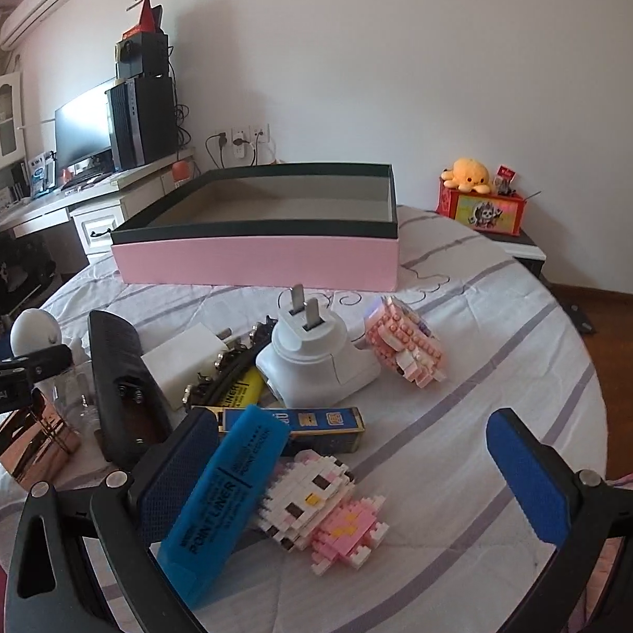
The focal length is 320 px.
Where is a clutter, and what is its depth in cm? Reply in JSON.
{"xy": [401, 338], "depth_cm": 16.2}
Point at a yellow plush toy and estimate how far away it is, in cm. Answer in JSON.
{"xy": [467, 173], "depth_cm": 103.9}
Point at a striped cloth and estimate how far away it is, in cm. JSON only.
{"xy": [459, 557], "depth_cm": 9.9}
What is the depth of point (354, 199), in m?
0.436
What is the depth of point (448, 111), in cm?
105.6
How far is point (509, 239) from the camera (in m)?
1.117
